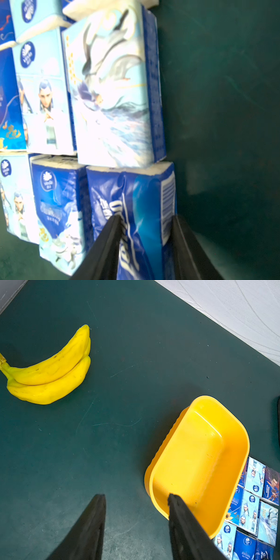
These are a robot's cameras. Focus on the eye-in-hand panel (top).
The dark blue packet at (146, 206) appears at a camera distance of 8 centimetres.
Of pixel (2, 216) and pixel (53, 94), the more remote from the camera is pixel (2, 216).
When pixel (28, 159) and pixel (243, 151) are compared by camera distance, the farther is pixel (28, 159).
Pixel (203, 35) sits 8 centimetres from the camera.
